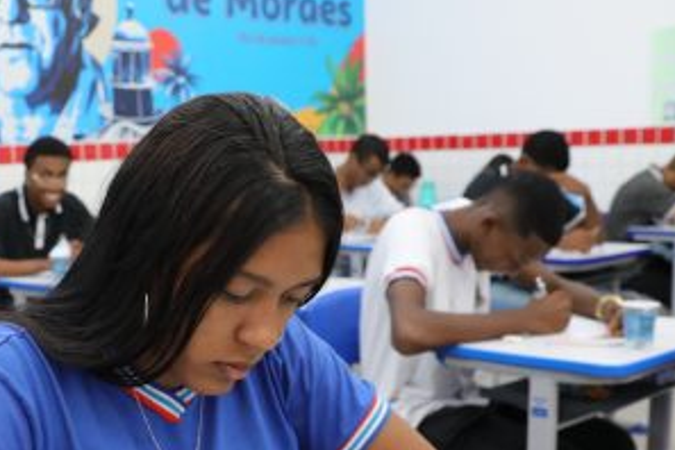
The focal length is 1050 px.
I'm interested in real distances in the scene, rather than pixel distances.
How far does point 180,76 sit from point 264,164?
6132 mm

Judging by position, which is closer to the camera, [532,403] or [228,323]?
[228,323]

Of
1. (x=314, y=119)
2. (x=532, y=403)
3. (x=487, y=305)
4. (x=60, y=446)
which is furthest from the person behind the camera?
(x=314, y=119)

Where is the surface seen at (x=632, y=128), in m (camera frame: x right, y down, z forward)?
(1.91, -0.61, 7.37)

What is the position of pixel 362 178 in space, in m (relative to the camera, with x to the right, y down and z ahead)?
(0.15, -0.29, 6.80)

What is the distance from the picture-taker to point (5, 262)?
15.2 feet

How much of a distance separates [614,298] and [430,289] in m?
0.55

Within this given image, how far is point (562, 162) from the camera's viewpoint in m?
6.10

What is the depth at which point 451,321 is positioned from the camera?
8.79 ft

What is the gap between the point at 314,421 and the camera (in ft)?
4.23

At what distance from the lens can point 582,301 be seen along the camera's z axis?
3.21 m

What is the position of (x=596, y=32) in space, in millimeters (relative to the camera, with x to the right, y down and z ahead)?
(1681, -1250, 7460)

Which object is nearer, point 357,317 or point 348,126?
point 357,317

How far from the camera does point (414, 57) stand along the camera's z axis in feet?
27.1

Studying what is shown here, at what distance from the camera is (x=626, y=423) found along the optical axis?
5119 mm

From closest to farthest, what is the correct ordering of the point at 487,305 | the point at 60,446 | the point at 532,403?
the point at 60,446 → the point at 532,403 → the point at 487,305

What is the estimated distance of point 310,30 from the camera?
7.98 metres

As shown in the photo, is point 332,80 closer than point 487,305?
No

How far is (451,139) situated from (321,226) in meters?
7.18

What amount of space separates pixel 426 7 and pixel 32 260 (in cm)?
433

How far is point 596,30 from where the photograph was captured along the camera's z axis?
746cm

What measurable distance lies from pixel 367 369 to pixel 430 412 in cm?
21

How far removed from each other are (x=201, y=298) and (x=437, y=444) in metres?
1.80
